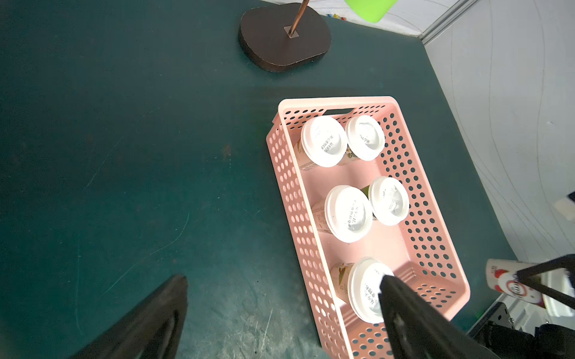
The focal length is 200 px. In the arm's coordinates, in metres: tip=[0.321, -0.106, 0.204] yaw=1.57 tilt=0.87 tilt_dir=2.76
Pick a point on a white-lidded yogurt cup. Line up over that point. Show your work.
White-lidded yogurt cup: at (342, 214)
Going straight down, the gripper lands at: (224, 261)
Offset right in the picture ≈ 0.139 m
Offset up in the picture ≈ 0.055 m
Picture right, in the arm's axes = (cos(yaw), sin(yaw)) = (cos(1.57), sin(1.57)) = (0.001, 1.000)
Picture up, in the arm's axes = (-sin(yaw), cos(yaw)) = (-1.000, 0.001)
Move = offset right * picture right + offset up * picture up = 0.139 * (0.001, 1.000) + 0.055 * (-1.000, 0.001) = (-0.055, 0.139) m
Goal = tip + move = (0.321, -0.106) + (-0.055, 0.139) = (0.266, 0.033) m
Length of the move = sqrt((-0.055)^2 + 0.139^2) = 0.149 m
Already lined up (within 0.02 m)? 0.149 >= 0.02, so no
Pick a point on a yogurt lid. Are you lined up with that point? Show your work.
Yogurt lid: at (324, 138)
Going straight down, the gripper lands at: (224, 261)
Offset right in the picture ≈ 0.113 m
Offset up in the picture ≈ 0.153 m
Picture right, in the arm's axes = (cos(yaw), sin(yaw)) = (cos(1.57), sin(1.57)) = (0.001, 1.000)
Picture up, in the arm's axes = (-sin(yaw), cos(yaw)) = (-1.000, 0.001)
Move = offset right * picture right + offset up * picture up = 0.113 * (0.001, 1.000) + 0.153 * (-1.000, 0.001) = (-0.153, 0.113) m
Goal = tip + move = (0.321, -0.106) + (-0.153, 0.113) = (0.168, 0.007) m
Length of the move = sqrt((-0.153)^2 + 0.113^2) = 0.190 m
Lined up (within 0.02 m)? 0.190 >= 0.02, so no
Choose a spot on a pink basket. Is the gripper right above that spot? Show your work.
Pink basket: at (412, 246)
Going straight down, the gripper lands at: (224, 261)
Offset right in the picture ≈ 0.345 m
Offset up in the picture ≈ 0.017 m
Picture right, in the arm's axes = (cos(yaw), sin(yaw)) = (cos(1.57), sin(1.57)) = (0.001, 1.000)
Picture up, in the arm's axes = (-sin(yaw), cos(yaw)) = (-1.000, 0.001)
Move = offset right * picture right + offset up * picture up = 0.345 * (0.001, 1.000) + 0.017 * (-1.000, 0.001) = (-0.017, 0.345) m
Goal = tip + move = (0.321, -0.106) + (-0.017, 0.345) = (0.304, 0.239) m
Length of the move = sqrt((-0.017)^2 + 0.345^2) = 0.345 m
Lined up (within 0.02 m)? 0.345 >= 0.02, so no
